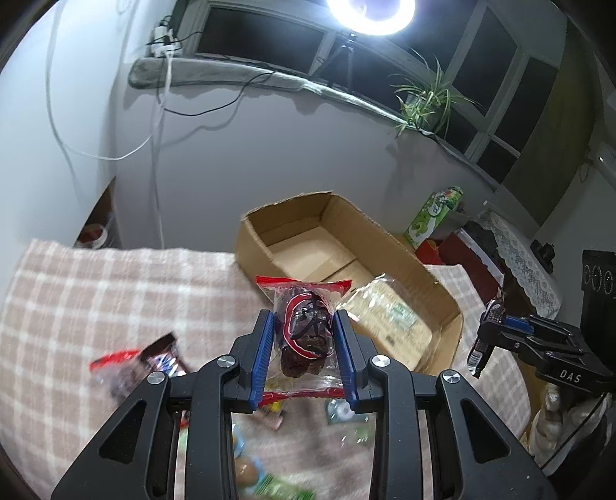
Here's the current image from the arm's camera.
> How far does the camera sit from the open cardboard box at [404, 262], in centimetres? No need to be exact.
around 30cm
> Give an estimate of the distance between pixel [378, 409] and the open cardboard box at [404, 262]. I need it in centimetres. No need to be exact.
around 27cm
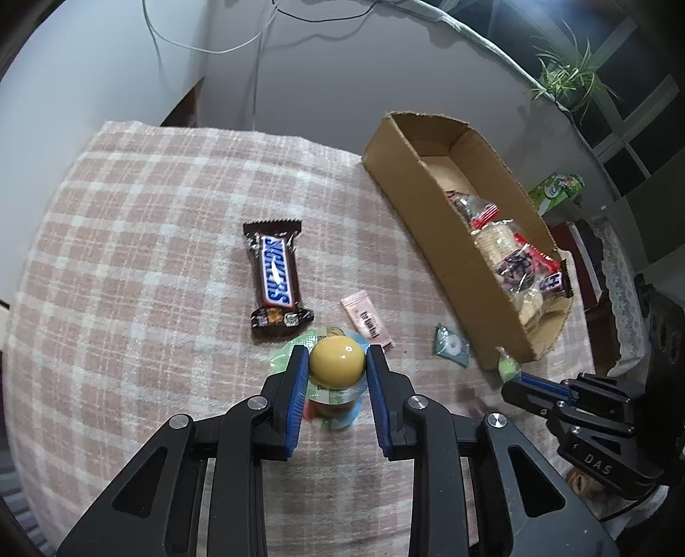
> How far does the camera sit from pixel [273, 172], in centimetres? No need to be exact.
around 21cm
> Give an estimate of the distance between the tablecloth at [150, 266] and the yellow candy ball at [337, 360]. I need it in centimetres. No need to be exact.
around 14cm
